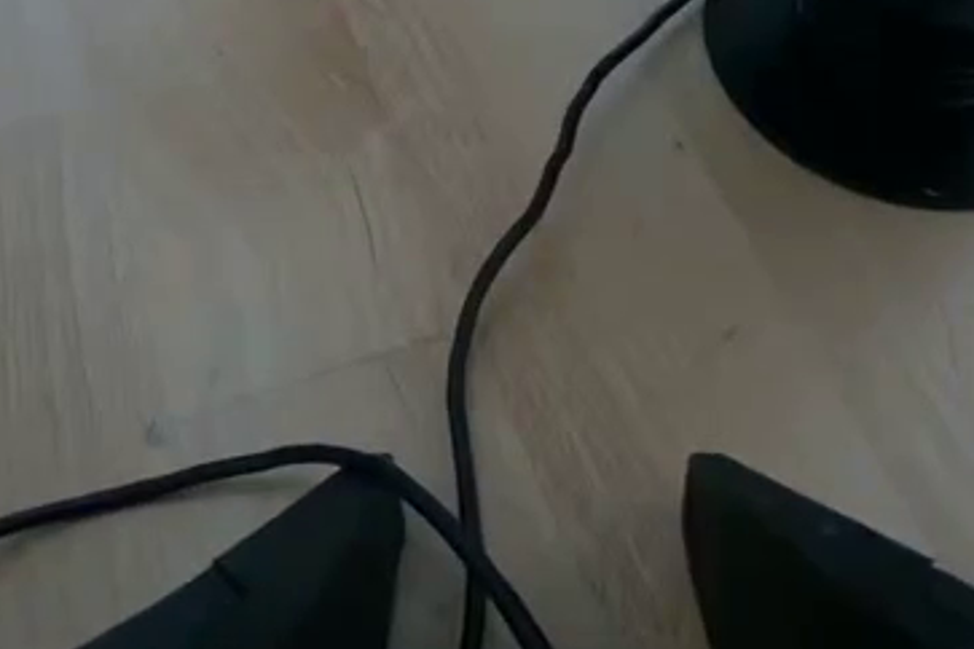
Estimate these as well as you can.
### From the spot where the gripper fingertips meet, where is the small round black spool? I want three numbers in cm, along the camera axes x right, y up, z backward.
(5.9, 5.9, -1.9)

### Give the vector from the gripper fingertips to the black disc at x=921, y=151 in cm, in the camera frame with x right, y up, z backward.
(6.2, 4.7, -2.5)

